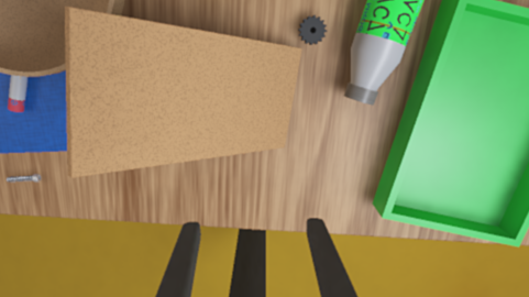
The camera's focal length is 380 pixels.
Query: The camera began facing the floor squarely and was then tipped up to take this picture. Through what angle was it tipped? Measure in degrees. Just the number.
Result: 14
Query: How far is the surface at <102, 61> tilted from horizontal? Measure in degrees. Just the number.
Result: 49
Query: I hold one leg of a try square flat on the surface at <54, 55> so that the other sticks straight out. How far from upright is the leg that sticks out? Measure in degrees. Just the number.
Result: 56
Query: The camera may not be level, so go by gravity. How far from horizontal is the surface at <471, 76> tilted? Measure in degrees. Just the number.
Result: 0
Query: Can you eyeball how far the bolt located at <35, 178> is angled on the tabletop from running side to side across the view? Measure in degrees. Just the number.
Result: 4
